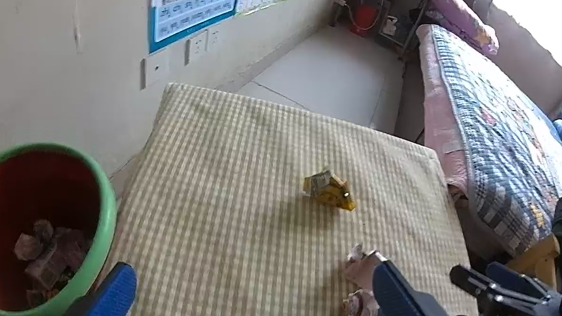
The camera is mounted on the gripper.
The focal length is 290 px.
Q1. How long is the yellow wrapper, as best you can tell?
(1) 39 millimetres (2) 78 millimetres
A1. 2

Q2. Distance of the pink paper from the lens?
(1) 456 millimetres (2) 655 millimetres (3) 318 millimetres (4) 222 millimetres
A2. 3

